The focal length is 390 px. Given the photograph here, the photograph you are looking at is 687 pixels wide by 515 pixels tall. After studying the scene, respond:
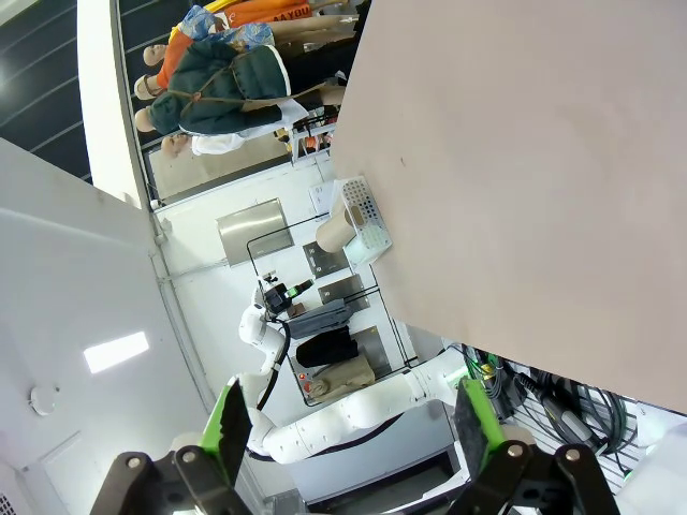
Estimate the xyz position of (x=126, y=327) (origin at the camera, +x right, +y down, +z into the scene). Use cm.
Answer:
(-176.5, 45.8, 278.4)

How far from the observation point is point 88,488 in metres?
1.524

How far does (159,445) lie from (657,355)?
3.165m

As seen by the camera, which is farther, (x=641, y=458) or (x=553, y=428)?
(x=553, y=428)

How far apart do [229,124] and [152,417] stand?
2.267m

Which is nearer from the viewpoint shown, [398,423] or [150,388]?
[150,388]

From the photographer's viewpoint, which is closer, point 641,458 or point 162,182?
point 641,458

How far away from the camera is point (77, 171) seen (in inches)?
140.06

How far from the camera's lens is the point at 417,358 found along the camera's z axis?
4.396 metres

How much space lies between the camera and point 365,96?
0.731 meters

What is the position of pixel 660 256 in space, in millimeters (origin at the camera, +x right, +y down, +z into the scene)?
(245, -11, 233)

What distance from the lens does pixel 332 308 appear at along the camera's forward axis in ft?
13.330

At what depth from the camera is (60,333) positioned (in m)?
1.846

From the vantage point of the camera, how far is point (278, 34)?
2.009 m

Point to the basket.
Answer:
(356, 195)

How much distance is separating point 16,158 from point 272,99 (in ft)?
5.261

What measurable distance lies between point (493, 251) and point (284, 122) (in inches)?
83.35

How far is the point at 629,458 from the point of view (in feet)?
1.570
